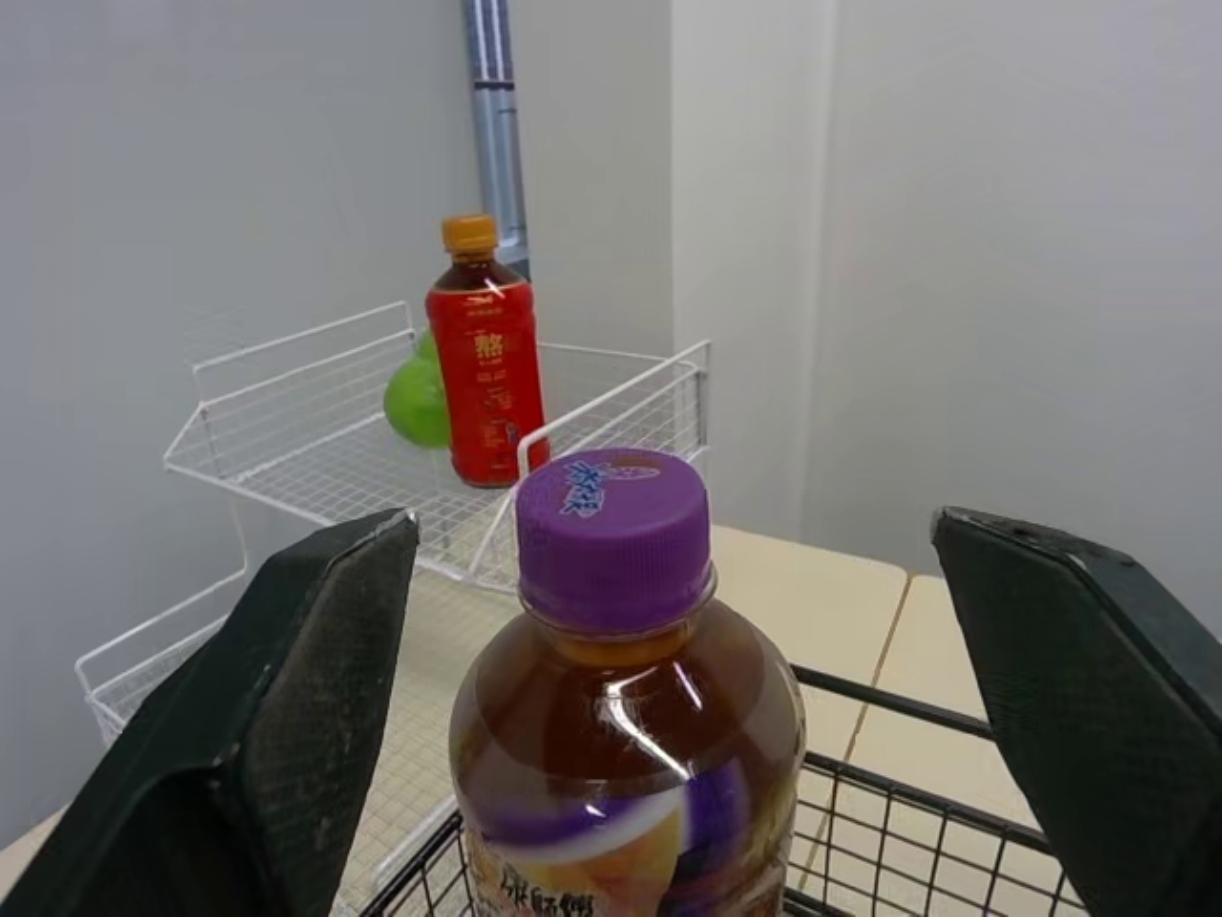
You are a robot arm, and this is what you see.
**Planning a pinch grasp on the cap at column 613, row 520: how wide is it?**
Something like 2.5 cm.

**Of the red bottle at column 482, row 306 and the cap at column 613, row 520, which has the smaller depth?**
The cap.

